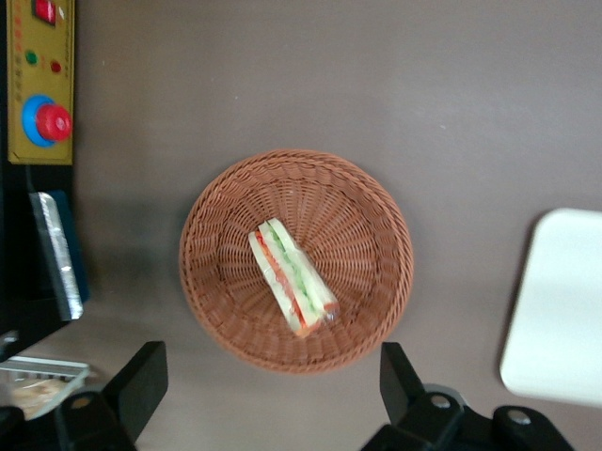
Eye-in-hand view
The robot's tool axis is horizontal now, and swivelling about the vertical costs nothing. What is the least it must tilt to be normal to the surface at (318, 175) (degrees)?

31

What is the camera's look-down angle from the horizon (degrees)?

78

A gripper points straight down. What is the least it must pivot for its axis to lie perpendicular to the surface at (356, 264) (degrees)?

5

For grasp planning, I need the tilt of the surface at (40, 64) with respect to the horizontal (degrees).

88

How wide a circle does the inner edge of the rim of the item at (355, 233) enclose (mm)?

272

